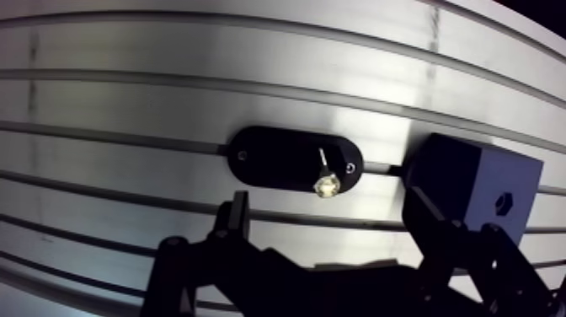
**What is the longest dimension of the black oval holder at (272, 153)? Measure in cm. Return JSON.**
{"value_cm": 10.4}

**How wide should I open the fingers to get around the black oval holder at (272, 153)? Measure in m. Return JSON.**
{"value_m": 0.044}

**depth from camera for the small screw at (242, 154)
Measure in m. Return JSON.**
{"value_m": 0.238}

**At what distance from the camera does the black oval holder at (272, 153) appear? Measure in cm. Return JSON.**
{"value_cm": 23.4}

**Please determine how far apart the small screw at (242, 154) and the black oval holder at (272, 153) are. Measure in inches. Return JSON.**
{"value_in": 0.9}

